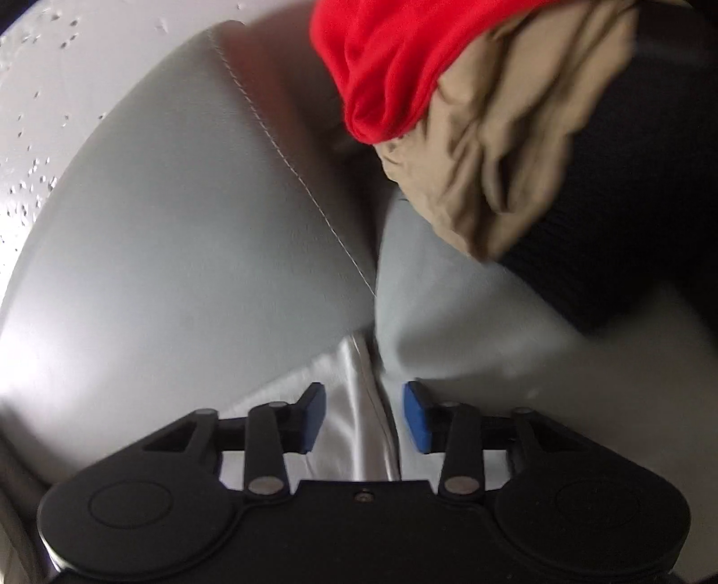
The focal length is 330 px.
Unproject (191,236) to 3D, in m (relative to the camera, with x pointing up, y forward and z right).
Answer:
(0.041, 0.161, -0.096)

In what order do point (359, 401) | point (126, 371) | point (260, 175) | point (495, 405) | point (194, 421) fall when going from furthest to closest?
point (126, 371) → point (359, 401) → point (260, 175) → point (495, 405) → point (194, 421)

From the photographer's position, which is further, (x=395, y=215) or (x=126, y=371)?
(x=126, y=371)

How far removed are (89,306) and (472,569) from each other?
26.4 centimetres

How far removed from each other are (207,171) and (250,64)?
0.202ft

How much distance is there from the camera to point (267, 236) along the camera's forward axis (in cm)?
16.3

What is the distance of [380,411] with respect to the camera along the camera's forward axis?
0.544 ft

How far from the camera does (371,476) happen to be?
15.0 cm

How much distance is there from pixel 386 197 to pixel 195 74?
0.125 m

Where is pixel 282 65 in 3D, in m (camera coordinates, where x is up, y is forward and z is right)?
(0.134, 0.142, -0.046)

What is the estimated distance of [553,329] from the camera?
91 mm

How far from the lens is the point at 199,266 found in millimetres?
169

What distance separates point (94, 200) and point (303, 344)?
0.542 feet

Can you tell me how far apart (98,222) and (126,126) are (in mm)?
63

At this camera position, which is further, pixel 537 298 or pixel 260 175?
pixel 260 175

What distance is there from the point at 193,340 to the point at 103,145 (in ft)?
0.454

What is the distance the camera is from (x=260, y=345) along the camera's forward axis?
19.1cm

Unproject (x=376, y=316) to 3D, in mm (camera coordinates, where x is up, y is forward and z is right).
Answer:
(-2, 168, 4)

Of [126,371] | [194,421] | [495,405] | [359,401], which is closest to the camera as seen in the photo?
[194,421]

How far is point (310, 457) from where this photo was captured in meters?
0.170

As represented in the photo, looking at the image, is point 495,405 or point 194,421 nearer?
point 194,421

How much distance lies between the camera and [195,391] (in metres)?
0.211

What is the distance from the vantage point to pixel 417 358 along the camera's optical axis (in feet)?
0.445
